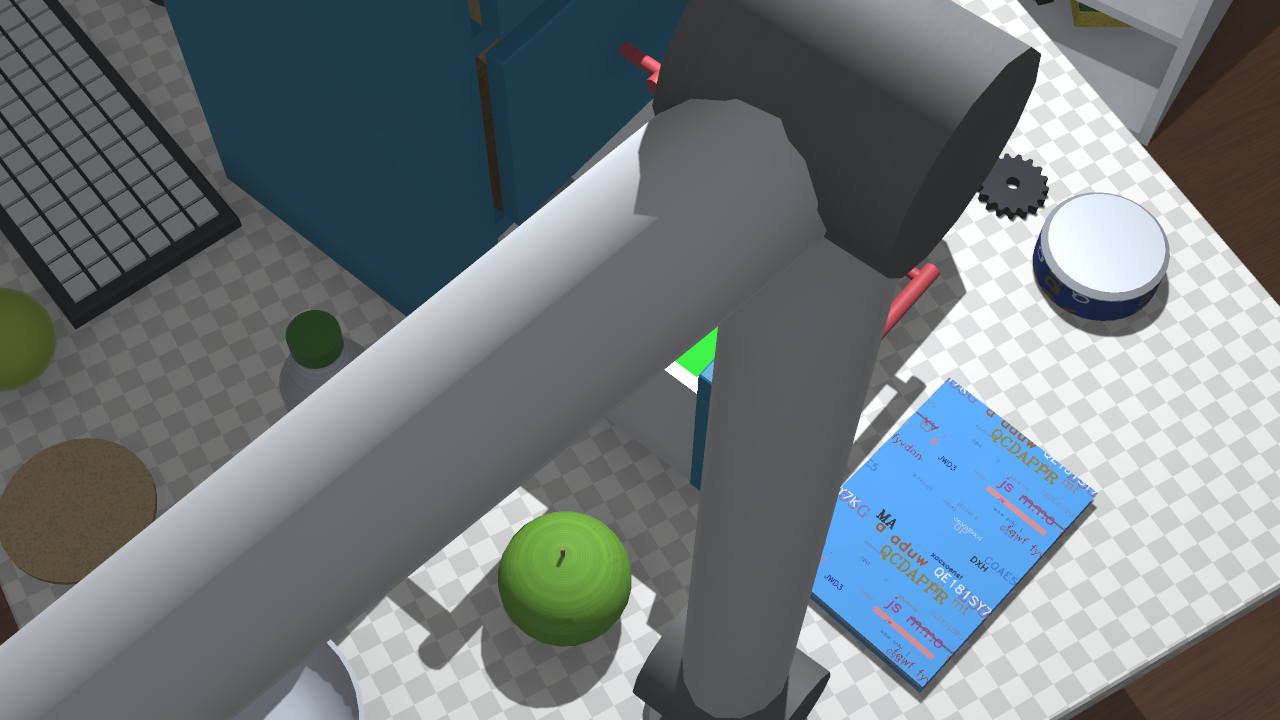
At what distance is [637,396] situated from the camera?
1031 mm

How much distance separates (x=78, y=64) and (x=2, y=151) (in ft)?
0.29

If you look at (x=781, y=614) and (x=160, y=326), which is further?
(x=160, y=326)

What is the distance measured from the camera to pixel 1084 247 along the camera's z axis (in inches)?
44.56

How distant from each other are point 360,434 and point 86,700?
0.10 metres

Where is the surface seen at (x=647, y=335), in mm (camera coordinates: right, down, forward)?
(2, -6, 452)

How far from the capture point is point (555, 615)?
0.98 m

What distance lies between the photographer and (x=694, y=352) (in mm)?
1067

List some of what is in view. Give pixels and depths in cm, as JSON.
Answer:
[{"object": "gear", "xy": [1019, 196], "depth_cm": 118.2}, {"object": "can", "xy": [1100, 256], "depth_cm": 112.9}]

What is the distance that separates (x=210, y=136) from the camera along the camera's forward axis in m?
1.21

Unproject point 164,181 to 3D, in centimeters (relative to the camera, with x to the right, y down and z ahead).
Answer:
(-32.5, -12.2, 117.4)

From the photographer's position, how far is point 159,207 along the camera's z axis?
1.16m

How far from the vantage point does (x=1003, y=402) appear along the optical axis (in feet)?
3.66

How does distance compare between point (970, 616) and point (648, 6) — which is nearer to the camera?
point (648, 6)

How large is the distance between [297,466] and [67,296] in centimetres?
74.6

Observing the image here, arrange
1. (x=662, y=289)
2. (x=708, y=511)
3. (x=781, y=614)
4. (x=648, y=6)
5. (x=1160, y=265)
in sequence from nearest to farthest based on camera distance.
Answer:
1. (x=662, y=289)
2. (x=708, y=511)
3. (x=781, y=614)
4. (x=648, y=6)
5. (x=1160, y=265)

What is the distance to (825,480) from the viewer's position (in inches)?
25.17

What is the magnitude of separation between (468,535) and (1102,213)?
470mm
